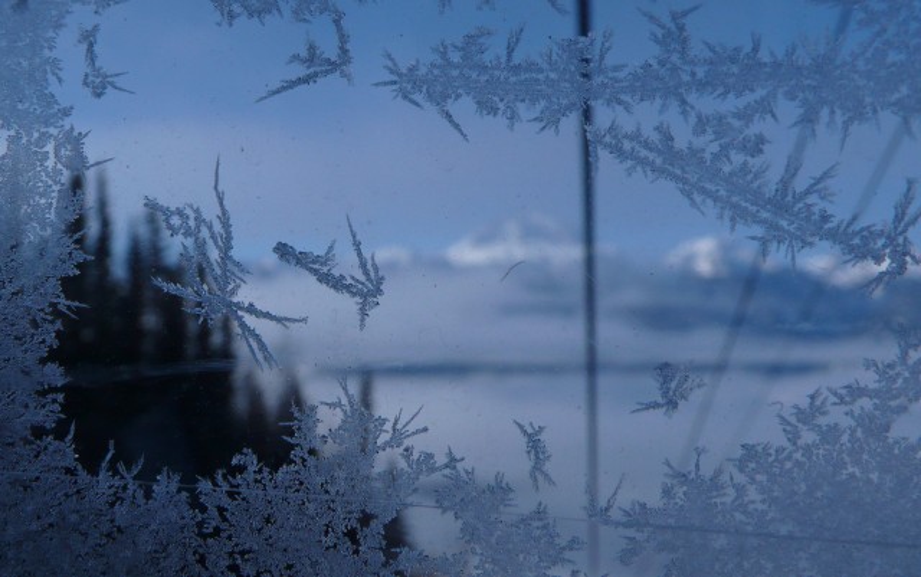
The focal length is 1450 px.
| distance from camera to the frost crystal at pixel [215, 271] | 8.8 inches. |
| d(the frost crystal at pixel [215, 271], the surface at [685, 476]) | 3.1 inches. |
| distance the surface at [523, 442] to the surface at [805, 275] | 1.9 inches. |
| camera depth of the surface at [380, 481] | 8.7 inches. |
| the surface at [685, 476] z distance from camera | 8.4 inches. |
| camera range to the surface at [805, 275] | 8.2 inches. |
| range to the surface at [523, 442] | 8.5 inches. |
